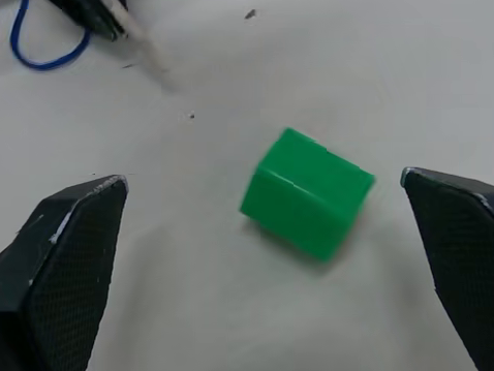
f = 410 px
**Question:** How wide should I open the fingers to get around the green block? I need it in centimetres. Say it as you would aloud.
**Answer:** Three centimetres.

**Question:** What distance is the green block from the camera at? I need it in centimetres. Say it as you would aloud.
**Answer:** Ten centimetres.

